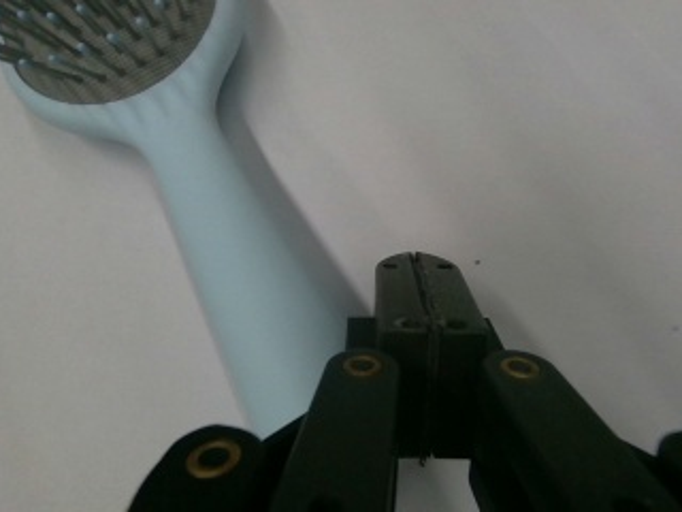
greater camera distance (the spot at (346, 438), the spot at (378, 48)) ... the spot at (378, 48)
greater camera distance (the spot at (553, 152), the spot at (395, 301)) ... the spot at (553, 152)
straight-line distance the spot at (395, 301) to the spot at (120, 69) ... 11 cm
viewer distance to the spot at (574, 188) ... 12 cm
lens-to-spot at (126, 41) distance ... 13 cm
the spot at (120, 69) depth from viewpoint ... 13 cm
